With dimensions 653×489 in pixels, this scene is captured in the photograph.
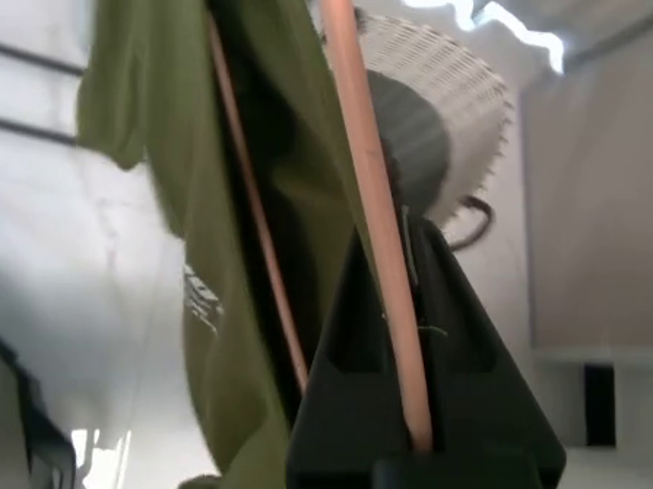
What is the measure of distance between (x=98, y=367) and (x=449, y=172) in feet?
2.531

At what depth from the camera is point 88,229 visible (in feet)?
3.090

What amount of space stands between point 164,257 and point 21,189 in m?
0.284

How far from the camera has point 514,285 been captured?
135.5 centimetres

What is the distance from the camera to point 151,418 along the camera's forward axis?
938 millimetres

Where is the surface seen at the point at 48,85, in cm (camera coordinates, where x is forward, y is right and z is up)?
(95.3, -54.8, 31.6)

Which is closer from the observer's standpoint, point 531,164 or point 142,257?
point 142,257

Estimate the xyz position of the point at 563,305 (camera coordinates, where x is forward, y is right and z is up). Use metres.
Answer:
(1.244, 0.644, -0.166)

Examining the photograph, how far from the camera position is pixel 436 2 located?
144.5 centimetres

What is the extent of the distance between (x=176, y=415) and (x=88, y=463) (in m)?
0.166

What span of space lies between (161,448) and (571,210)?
1165mm

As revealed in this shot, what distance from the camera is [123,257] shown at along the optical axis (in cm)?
95.9

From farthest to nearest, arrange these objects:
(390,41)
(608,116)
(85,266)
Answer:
1. (608,116)
2. (85,266)
3. (390,41)

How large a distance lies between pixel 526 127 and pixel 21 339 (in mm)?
1445

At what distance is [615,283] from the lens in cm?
112.0

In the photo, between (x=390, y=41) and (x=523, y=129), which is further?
(x=523, y=129)

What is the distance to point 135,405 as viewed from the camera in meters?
0.931

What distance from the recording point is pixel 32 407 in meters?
0.670

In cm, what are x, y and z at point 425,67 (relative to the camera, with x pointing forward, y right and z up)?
(82.4, 17.8, 31.5)

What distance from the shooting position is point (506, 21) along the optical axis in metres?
1.508

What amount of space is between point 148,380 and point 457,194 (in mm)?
695

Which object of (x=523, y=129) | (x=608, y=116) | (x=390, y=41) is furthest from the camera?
(x=523, y=129)

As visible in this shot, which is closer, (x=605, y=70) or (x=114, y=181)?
(x=114, y=181)
